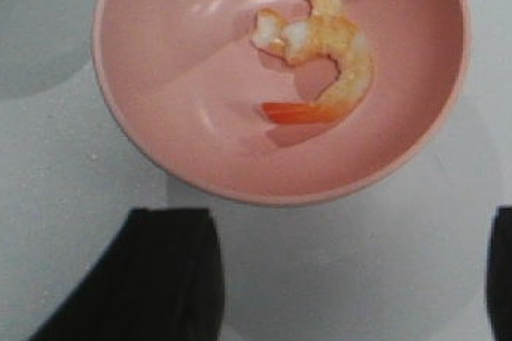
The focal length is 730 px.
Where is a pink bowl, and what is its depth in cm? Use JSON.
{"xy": [185, 81], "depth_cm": 30.6}
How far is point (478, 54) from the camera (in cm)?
33.3
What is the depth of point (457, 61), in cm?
27.0
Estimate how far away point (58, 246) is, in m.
0.29
